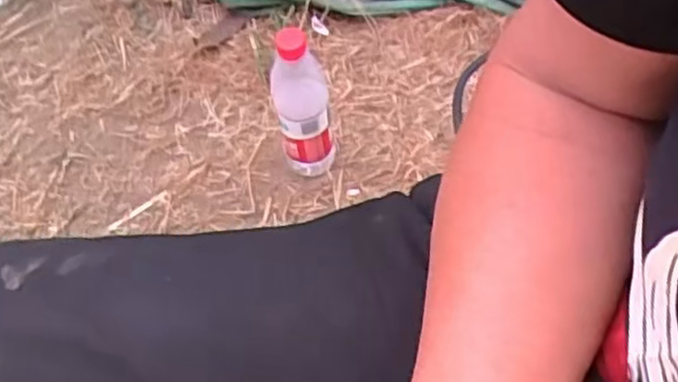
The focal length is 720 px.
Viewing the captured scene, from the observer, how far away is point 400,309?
0.326 meters

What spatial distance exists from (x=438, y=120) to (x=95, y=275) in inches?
27.80

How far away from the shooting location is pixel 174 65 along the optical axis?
1058 millimetres

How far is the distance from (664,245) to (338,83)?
812 millimetres

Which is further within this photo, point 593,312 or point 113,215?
point 113,215

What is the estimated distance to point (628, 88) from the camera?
0.965 feet

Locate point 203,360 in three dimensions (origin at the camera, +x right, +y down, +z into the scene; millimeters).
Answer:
(-56, 70, 301)

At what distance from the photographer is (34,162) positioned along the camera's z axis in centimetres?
101.1

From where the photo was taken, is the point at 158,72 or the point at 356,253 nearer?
the point at 356,253

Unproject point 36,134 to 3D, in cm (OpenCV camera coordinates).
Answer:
(-43.1, -8.0, 103.8)

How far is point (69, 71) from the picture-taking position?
3.575 ft

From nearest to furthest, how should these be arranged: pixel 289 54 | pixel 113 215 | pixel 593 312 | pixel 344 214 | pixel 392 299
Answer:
1. pixel 593 312
2. pixel 392 299
3. pixel 344 214
4. pixel 289 54
5. pixel 113 215

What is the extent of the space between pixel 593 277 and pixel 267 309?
137mm

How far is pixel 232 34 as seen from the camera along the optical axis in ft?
3.476

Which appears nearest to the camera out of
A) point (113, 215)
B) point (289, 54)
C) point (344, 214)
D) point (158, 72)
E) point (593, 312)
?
point (593, 312)

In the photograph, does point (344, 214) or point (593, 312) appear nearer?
point (593, 312)

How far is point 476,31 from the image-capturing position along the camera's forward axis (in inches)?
39.75

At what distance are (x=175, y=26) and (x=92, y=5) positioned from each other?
163 millimetres

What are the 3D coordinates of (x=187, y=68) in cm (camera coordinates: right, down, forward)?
(-21.9, -17.6, 104.9)

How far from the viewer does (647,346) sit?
22.7cm

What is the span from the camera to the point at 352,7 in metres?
1.060

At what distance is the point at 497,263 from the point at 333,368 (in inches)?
3.33

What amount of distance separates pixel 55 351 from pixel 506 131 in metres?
0.208
